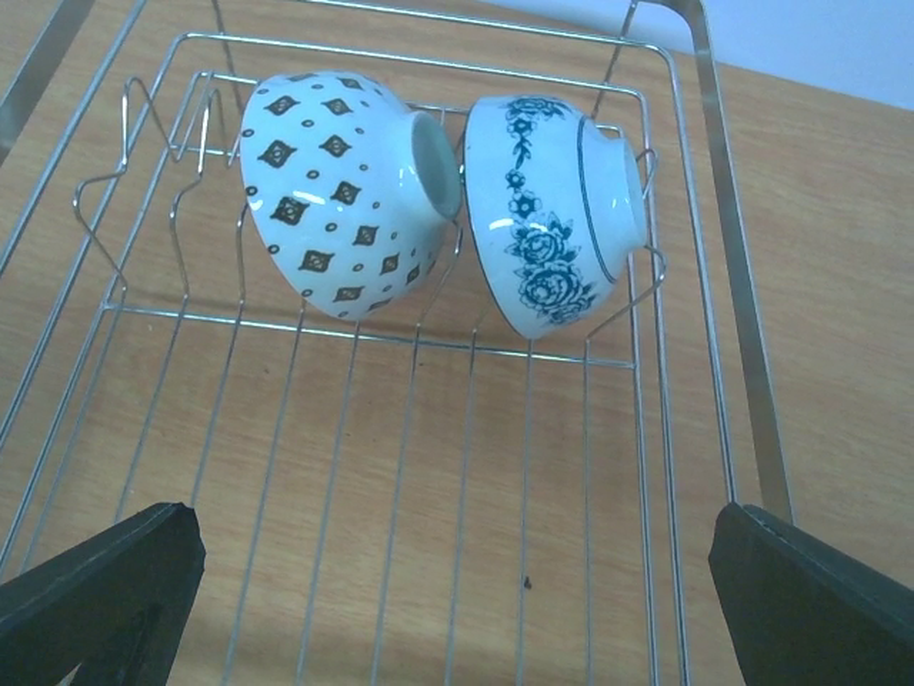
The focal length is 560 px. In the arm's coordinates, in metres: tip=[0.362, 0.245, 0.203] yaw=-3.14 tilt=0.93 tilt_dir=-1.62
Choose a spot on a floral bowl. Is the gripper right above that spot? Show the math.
Floral bowl: pixel (550, 215)
Spot straight below the gripper: (427, 593)
Gap right in the image ≈ 0.041 m
Gap up in the image ≈ 0.129 m
Image right, in the arm's axes = (cos(yaw), sin(yaw)) = (cos(-3.14), sin(-3.14)) = (-1.000, -0.002)
Image up, in the arm's axes = (-sin(yaw), cos(yaw)) = (0.002, -1.000)
Move = gap right × image right + gap up × image up = 0.041 × (-1.000, -0.002) + 0.129 × (0.002, -1.000) = (-0.041, -0.129) m
Goal = tip + move = (0.362, 0.245) + (-0.041, -0.129) = (0.321, 0.116) m
Distance to move = √((-0.041)² + (-0.129)²) = 0.135 m
Lined up (within 0.02 m)? 0.135 ≥ 0.02, so no
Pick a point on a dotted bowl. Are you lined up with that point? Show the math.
Dotted bowl: pixel (343, 186)
Spot straight below the gripper: (427, 593)
Gap right in the image ≈ -0.040 m
Gap up in the image ≈ 0.136 m
Image right, in the arm's axes = (cos(yaw), sin(yaw)) = (cos(-3.14), sin(-3.14)) = (-1.000, -0.002)
Image up, in the arm's axes = (-sin(yaw), cos(yaw)) = (0.002, -1.000)
Move = gap right × image right + gap up × image up = -0.040 × (-1.000, -0.002) + 0.136 × (0.002, -1.000) = (0.040, -0.136) m
Goal = tip + move = (0.362, 0.245) + (0.040, -0.136) = (0.402, 0.109) m
Distance to move = √(0.040² + (-0.136)²) = 0.142 m
Lined up (within 0.02 m)? 0.142 ≥ 0.02, so no
